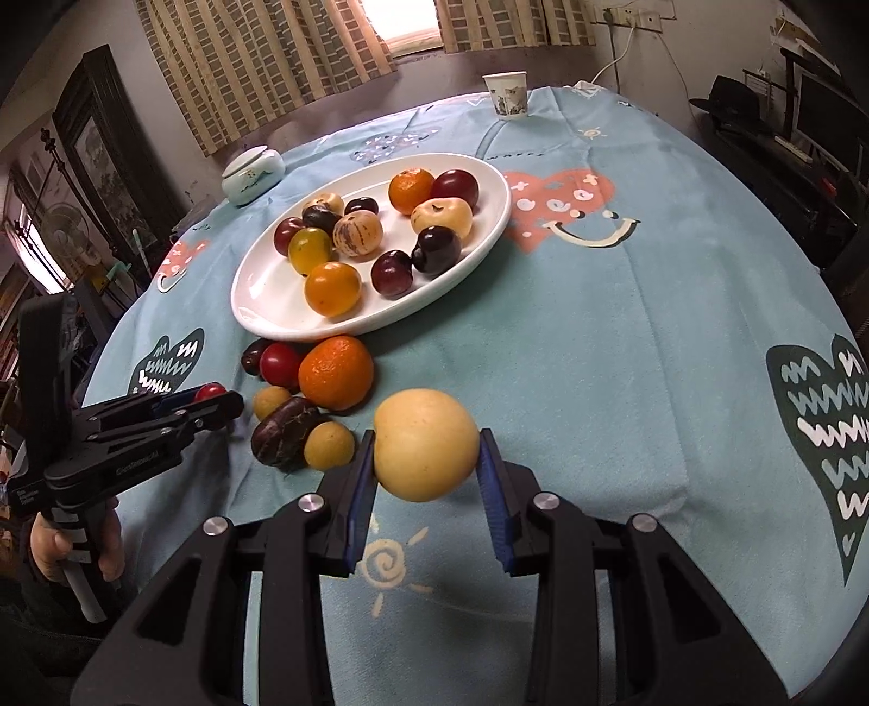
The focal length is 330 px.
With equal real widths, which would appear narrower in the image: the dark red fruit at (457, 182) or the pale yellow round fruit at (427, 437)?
the dark red fruit
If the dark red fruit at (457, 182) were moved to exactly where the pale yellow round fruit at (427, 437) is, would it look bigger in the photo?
yes
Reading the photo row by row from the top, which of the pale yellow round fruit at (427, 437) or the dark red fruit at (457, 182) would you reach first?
the dark red fruit
